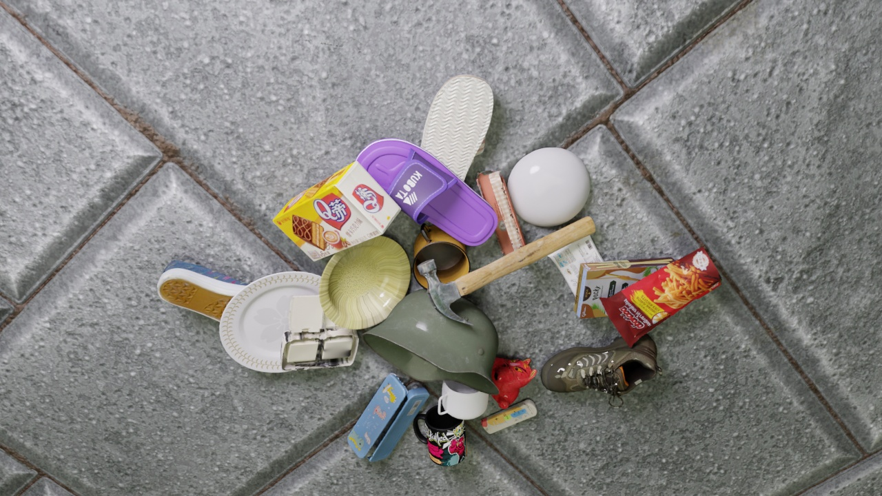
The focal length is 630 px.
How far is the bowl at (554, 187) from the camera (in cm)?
111.9
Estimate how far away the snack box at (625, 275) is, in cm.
118.9
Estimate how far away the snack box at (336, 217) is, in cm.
105.9
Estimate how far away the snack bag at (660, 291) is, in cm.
117.1
